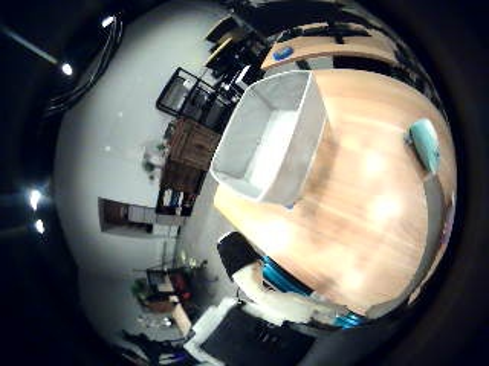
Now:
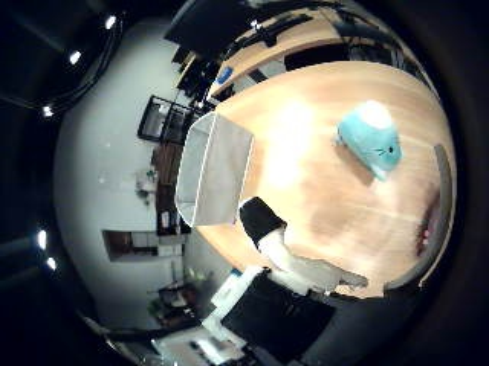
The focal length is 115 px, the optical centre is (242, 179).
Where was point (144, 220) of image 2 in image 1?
[145, 194]
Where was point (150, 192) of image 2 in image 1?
[157, 167]
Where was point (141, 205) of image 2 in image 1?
[145, 178]
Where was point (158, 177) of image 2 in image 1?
[168, 152]
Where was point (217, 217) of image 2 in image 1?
[282, 196]
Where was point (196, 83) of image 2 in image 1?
[226, 64]
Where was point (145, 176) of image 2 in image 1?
[155, 149]
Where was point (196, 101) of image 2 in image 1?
[223, 82]
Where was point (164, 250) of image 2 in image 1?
[159, 229]
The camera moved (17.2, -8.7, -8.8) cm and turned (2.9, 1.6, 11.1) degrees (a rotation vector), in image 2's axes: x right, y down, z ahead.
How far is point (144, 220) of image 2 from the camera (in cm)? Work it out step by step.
Same point in image 1: (145, 194)
Lens distortion: too large to triangulate
Depth by eye ≈ 190.2 cm
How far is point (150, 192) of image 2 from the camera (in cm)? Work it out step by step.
Same point in image 1: (157, 167)
Lens distortion: too large to triangulate
Depth by eye ≈ 196.6 cm
